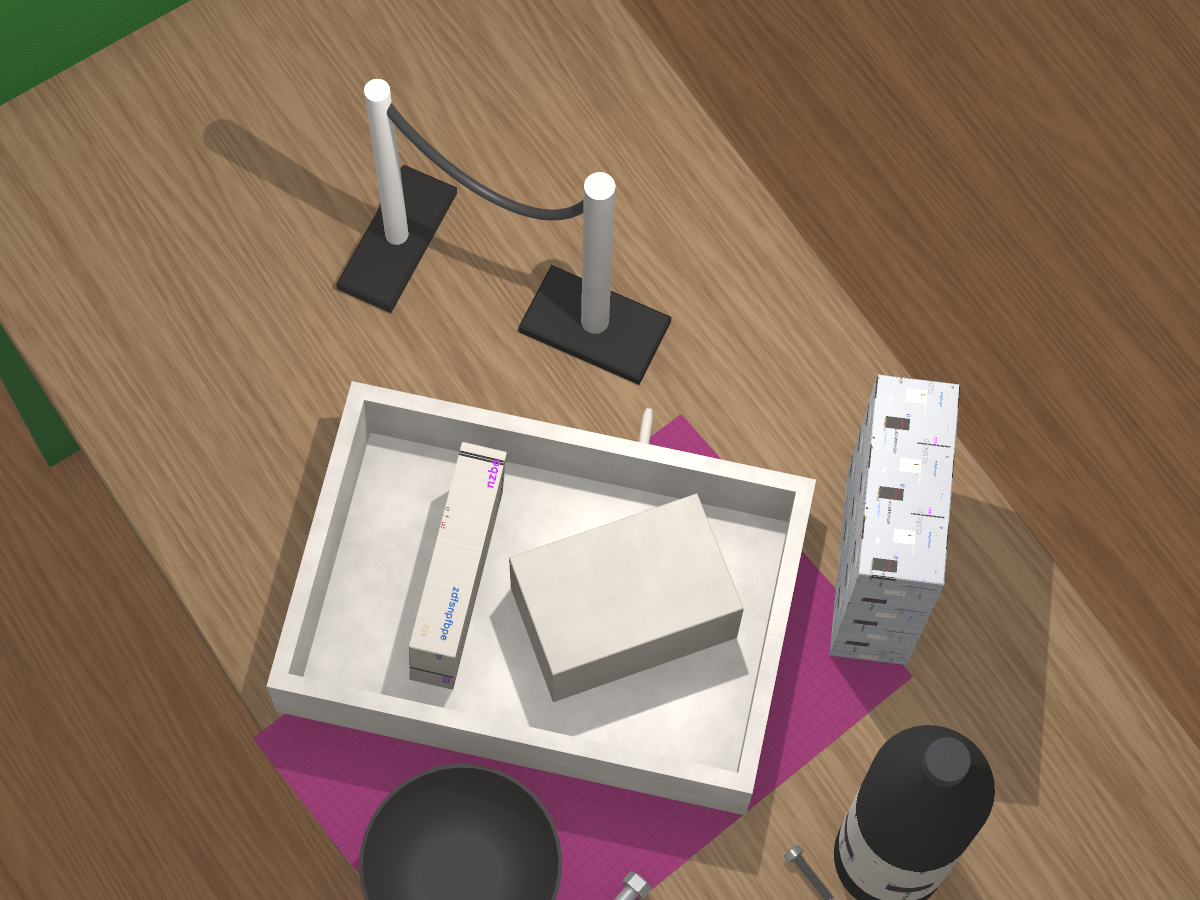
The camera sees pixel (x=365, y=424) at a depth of 6.6ft.
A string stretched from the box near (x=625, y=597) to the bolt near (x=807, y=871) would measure 0.8ft.
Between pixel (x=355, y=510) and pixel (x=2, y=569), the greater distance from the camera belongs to pixel (x=2, y=569).
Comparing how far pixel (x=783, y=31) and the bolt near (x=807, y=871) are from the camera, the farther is pixel (x=783, y=31).
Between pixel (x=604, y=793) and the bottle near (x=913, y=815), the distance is 1.1ft.
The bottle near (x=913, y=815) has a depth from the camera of 5.6ft.
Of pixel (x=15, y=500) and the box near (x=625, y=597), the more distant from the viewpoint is pixel (x=15, y=500).
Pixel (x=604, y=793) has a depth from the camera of 6.4ft.
